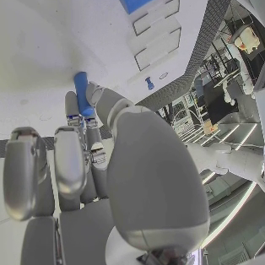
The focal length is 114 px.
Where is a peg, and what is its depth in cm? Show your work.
Pixel: (81, 93)
Opposite edges: (78, 73), (88, 117)
Apparent span = √((88 - 78)² + (117 - 73)²) = 45 px
Real span ≈ 4.9 cm
Depth = focal length · real span / apparent span = 114 · 4.9 / 45 = 12.4 cm
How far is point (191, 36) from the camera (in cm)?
15.2
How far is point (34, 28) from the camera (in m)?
0.064
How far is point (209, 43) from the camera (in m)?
0.192
